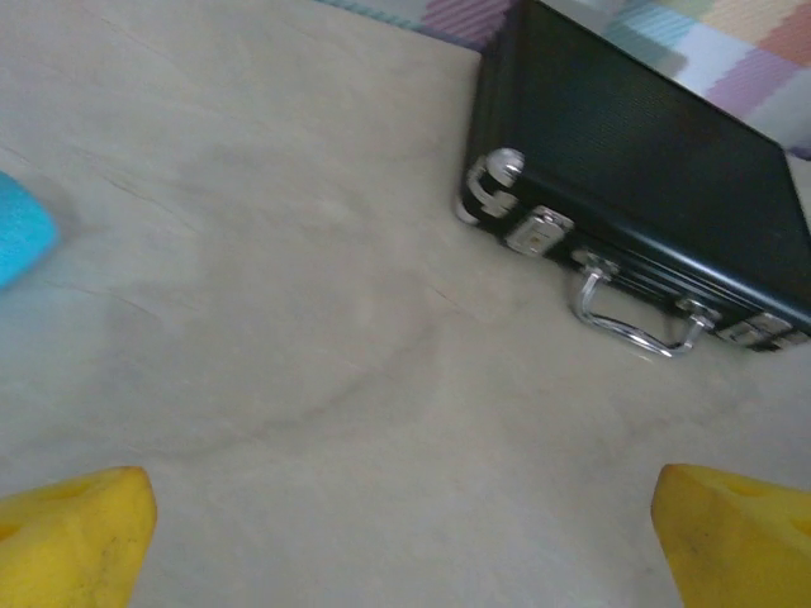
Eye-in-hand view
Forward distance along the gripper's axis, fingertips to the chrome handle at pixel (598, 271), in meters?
0.244
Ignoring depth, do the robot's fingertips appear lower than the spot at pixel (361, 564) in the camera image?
no
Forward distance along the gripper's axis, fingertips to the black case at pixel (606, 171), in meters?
0.261
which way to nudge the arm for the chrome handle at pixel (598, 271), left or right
right
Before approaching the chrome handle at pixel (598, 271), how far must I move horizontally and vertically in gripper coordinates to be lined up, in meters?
0.136 to the right / 0.054 down
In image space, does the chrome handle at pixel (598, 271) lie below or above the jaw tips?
above
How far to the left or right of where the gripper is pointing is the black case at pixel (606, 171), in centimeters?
13.6 to the right
